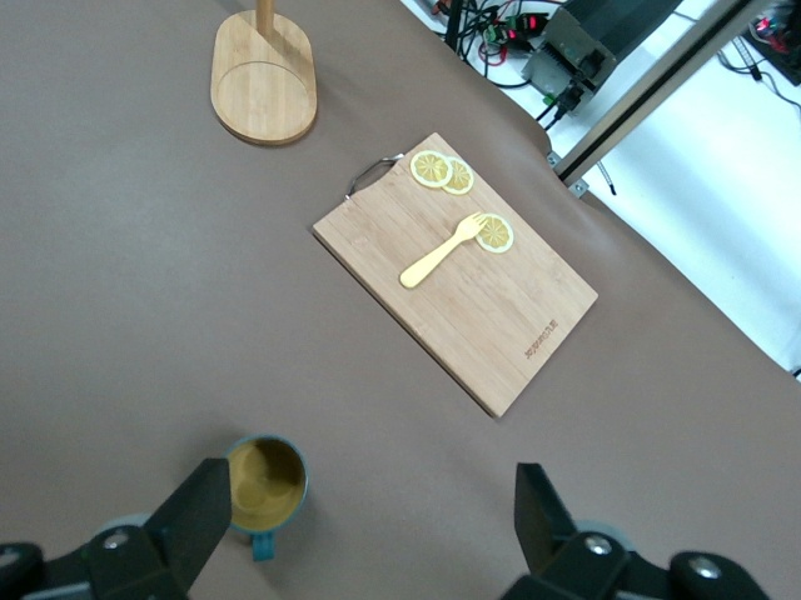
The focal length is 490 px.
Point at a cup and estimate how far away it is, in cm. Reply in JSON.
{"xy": [265, 486], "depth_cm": 47.0}
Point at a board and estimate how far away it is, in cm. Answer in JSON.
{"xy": [501, 313], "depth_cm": 63.1}
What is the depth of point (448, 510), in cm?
55.3
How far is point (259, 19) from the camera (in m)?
0.658
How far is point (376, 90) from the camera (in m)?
0.708
